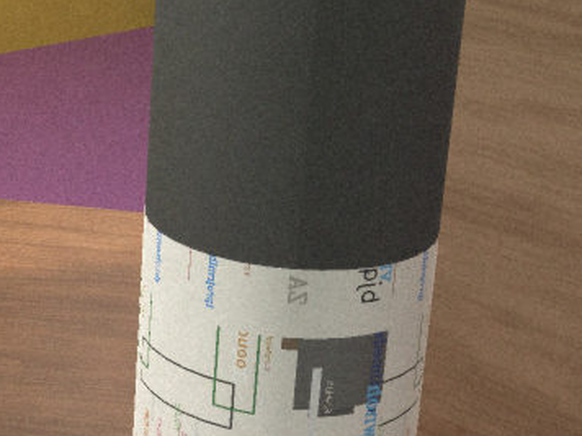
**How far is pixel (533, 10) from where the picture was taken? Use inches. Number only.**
20.2

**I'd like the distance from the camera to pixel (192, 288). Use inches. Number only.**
15.6

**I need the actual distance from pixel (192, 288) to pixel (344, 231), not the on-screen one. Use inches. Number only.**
1.8

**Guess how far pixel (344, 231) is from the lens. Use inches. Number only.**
15.0

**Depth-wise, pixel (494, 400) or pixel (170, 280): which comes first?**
pixel (170, 280)

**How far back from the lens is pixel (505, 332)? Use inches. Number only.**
21.6

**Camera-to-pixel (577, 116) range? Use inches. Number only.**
20.1

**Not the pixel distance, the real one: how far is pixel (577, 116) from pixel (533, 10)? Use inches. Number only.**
1.6

